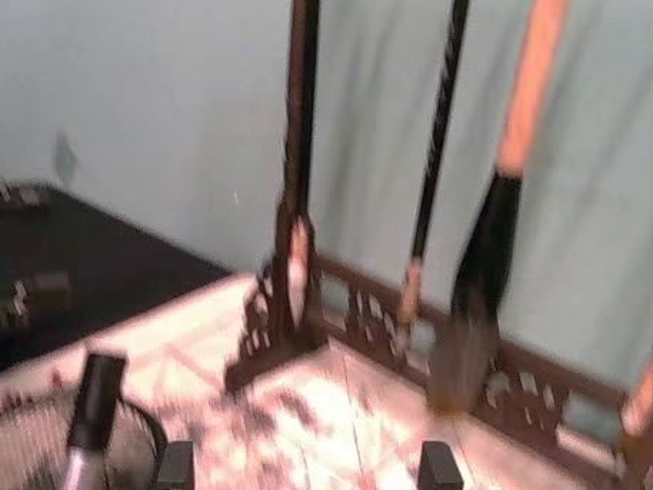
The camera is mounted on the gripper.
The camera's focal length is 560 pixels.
<question>I'd like the distance from the camera to point (220, 320). Answer in centimetres. No need to be exact. Don't use digits.</question>
<answer>Sixty-four centimetres</answer>
<question>I'd like the distance from the camera to point (77, 153). Answer in centimetres. No need to be exact. Don't use digits.</question>
<answer>One hundred centimetres</answer>
<question>I'd like the distance from the camera to point (133, 340). Answer in centimetres. No need to be exact. Don't use digits.</question>
<answer>Sixty-one centimetres</answer>
<question>I'd like the distance from the camera to point (170, 86). Answer in centimetres. No need to be exact. Don't use digits.</question>
<answer>Seventy-nine centimetres</answer>
<question>I'd like the distance from the camera to point (306, 475). Answer in centimetres. No need to be exact. Don't use digits.</question>
<answer>Forty-seven centimetres</answer>
